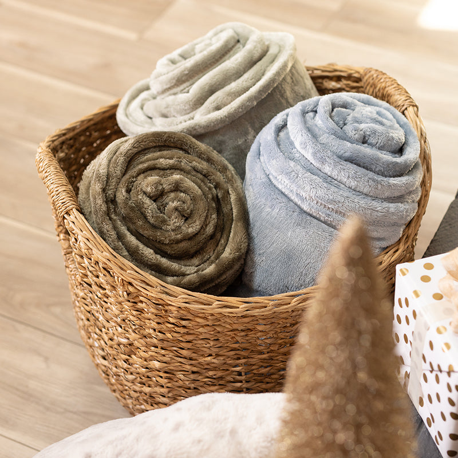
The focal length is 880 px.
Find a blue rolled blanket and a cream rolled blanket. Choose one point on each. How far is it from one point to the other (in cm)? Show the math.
Blue rolled blanket: pixel (326, 185), depth ≈ 87.0 cm
Cream rolled blanket: pixel (219, 89), depth ≈ 99.3 cm
Offset in the image plane ≈ 15.6 cm
Depth offset = 99.3 - 87.0 = 12.3 cm
Straight-line distance = sqrt(offset in the image plane^2 + depth offset^2) = sqrt(15.6^2 + 12.3^2) = 19.9 cm
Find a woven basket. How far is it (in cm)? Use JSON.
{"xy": [177, 319], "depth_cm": 83.7}
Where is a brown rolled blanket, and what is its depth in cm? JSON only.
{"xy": [169, 208], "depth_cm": 90.2}
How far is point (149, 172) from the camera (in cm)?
91.6
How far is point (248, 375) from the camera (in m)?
0.90
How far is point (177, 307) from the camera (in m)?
0.83
